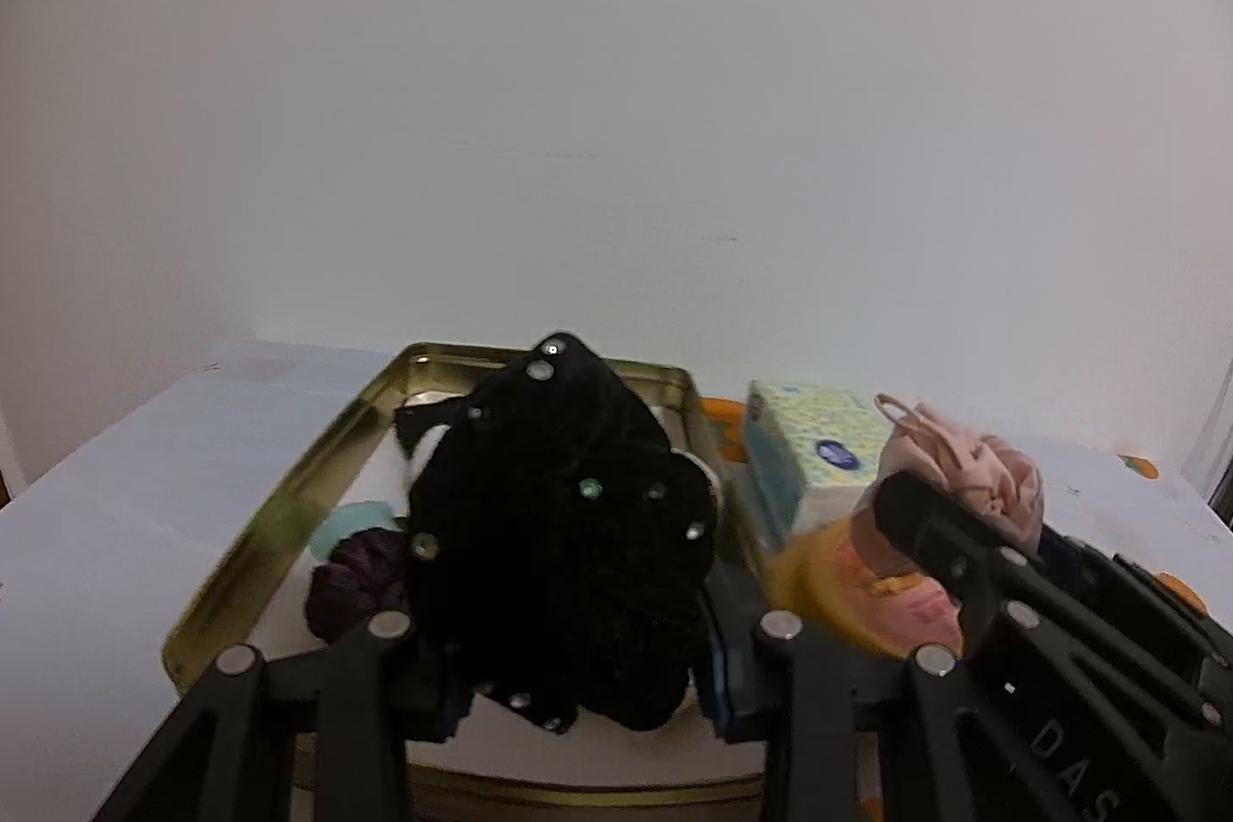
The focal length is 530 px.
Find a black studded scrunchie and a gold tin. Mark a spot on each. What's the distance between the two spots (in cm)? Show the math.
Black studded scrunchie: pixel (557, 537), depth ≈ 8.2 cm
Gold tin: pixel (256, 563), depth ≈ 16.6 cm
Offset in the image plane ≈ 12.8 cm
Depth offset = 16.6 − 8.2 = 8.4 cm
Total distance = √(offset in the image plane² + depth offset²) = √(12.8² + 8.4²) = 15.3 cm
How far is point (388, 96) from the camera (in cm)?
35.2
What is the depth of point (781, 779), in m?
0.047
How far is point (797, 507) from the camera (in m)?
0.244
